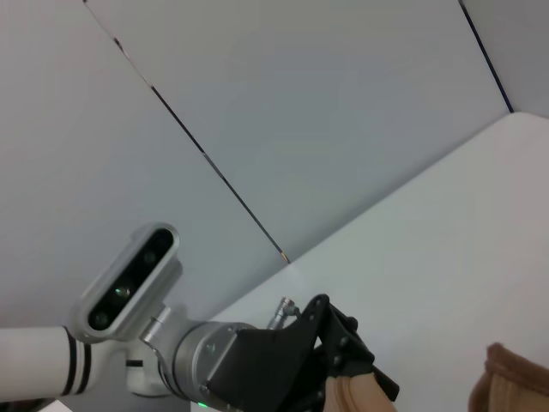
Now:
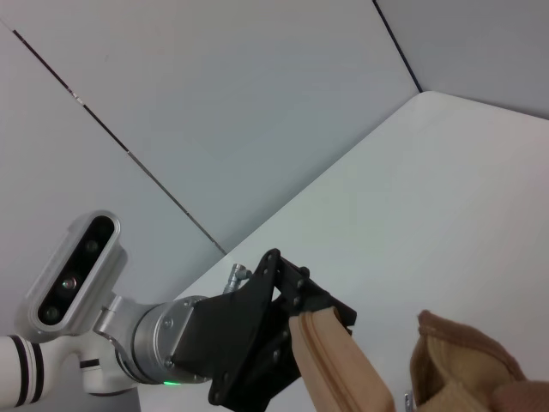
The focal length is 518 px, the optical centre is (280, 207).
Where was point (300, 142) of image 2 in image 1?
[375, 157]
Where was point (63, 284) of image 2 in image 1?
[117, 291]
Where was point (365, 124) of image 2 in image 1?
[447, 142]
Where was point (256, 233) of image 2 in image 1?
[320, 246]
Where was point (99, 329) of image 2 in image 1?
[145, 338]
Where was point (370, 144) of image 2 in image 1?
[449, 164]
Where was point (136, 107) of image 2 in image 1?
[213, 111]
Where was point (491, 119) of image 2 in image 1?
out of view
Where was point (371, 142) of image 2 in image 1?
[451, 163]
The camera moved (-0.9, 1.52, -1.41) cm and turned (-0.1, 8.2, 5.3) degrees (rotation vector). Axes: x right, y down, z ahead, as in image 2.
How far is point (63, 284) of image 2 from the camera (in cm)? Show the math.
In image 1: (117, 291)
Lens distortion: small
Corrected for the turn = (117, 291) rotated by (0.1, -8.2, -5.3) degrees = (40, 314)
Shift in y = 314 - 284 = 30 px
Pixels from centre = 314 - 207 = 107 px
Depth = (focal length * move down - pixels from centre * move ahead) / shift = (518 * 1.52 - 107 * (-1.41)) / 30 = (787.36 - (-150.87)) / 30 = 938.23 / 30 = 31.3 cm
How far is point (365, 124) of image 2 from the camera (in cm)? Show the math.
In image 1: (447, 142)
Lens distortion: small
Corrected for the turn = (447, 142) rotated by (0.1, -8.2, -5.3) degrees = (362, 132)
Shift in y = 132 - 124 = 8 px, too small to triangulate
Depth ≈ 82.5 cm
